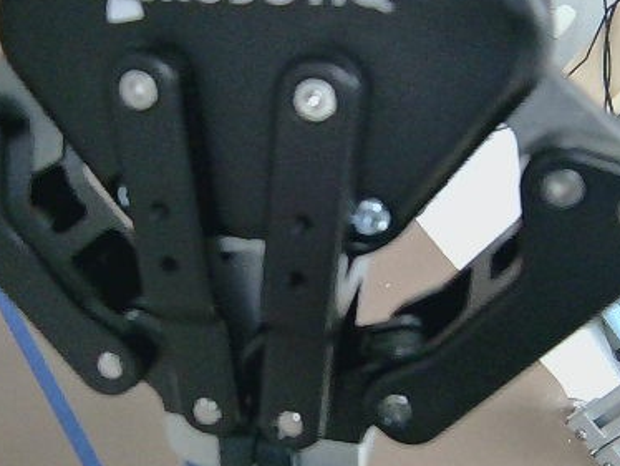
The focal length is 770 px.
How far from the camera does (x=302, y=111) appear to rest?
98mm

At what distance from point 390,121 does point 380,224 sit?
0.59 inches

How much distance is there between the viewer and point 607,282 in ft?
0.329

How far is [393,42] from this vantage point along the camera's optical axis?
0.096 metres

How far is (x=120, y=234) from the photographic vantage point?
0.440 feet

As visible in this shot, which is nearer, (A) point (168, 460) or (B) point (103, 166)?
(B) point (103, 166)

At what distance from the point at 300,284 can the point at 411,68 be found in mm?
34

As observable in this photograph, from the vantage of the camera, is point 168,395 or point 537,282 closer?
point 537,282

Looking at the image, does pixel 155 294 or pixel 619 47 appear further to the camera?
pixel 619 47

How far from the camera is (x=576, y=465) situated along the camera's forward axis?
62.2cm

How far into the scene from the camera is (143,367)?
12.6cm

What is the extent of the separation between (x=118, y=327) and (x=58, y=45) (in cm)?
4.5

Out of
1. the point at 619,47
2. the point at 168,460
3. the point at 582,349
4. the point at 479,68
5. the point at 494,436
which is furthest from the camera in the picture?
the point at 619,47

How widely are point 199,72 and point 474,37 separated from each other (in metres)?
0.036

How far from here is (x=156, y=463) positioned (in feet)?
1.509

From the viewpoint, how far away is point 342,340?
4.71 inches

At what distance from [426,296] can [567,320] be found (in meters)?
0.027

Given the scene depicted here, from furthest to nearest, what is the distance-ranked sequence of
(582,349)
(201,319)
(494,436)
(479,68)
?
1. (582,349)
2. (494,436)
3. (201,319)
4. (479,68)

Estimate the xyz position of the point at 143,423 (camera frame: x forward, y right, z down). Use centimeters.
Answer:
(47.4, -10.4, 11.9)

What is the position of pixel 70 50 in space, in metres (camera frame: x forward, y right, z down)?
(0.105, -0.033, -0.025)

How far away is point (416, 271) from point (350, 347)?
1.908 ft

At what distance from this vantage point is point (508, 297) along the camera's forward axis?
10.5 cm

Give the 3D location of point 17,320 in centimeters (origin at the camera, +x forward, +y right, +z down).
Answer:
(48.1, -18.5, 5.6)
